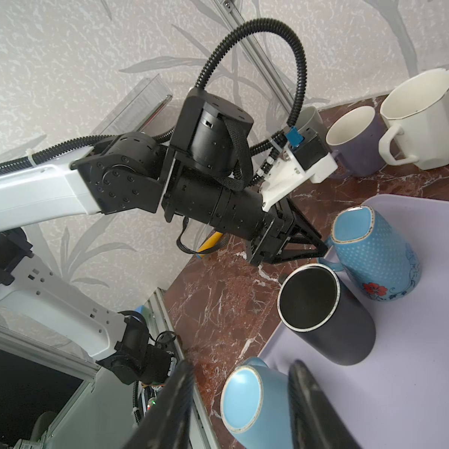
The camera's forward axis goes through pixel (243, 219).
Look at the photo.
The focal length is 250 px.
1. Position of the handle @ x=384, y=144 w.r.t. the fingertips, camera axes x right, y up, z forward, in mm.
(203, 155, 250)
